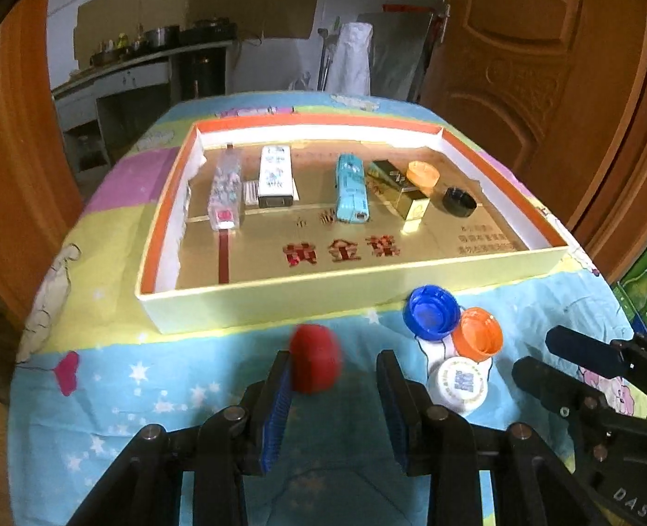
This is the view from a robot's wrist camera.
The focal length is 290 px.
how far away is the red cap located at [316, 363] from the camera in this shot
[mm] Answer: The camera is 116 millimeters from the red cap located at [316, 363].
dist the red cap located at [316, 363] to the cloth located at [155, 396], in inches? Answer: That's roughly 3.1 inches.
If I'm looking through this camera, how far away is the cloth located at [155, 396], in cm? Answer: Maybe 10.5 centimeters.
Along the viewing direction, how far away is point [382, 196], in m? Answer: 0.224 meters, roughly.
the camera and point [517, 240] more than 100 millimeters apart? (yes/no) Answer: yes
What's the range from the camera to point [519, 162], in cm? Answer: 57.4 centimeters.
